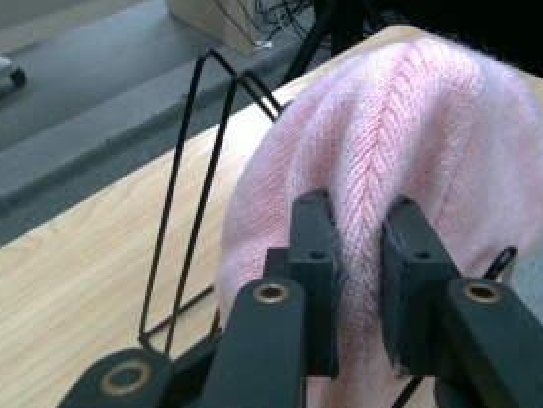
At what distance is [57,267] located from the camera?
0.343m

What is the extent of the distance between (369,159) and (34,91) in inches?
69.45

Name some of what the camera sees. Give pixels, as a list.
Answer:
- pink beanie (442, 114)

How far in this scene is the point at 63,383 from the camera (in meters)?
0.283

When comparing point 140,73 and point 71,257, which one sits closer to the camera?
point 71,257

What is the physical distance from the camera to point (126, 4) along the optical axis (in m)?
1.274

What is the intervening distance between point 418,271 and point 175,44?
1.835 m

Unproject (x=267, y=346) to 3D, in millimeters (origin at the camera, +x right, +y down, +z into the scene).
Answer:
(0, 20, 59)

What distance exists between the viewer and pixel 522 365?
0.051 metres

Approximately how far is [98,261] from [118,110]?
4.067 ft

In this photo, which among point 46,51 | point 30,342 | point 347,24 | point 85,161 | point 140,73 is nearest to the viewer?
point 30,342

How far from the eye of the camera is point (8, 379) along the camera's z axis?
0.947 ft

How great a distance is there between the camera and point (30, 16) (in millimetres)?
1132

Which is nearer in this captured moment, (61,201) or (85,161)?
(61,201)

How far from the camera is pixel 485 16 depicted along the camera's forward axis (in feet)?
3.701

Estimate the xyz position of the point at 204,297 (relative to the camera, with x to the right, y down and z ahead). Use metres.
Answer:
(-0.047, 0.067, 0.313)

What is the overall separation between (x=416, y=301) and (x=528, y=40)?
4.199ft

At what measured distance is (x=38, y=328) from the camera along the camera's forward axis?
31.0cm
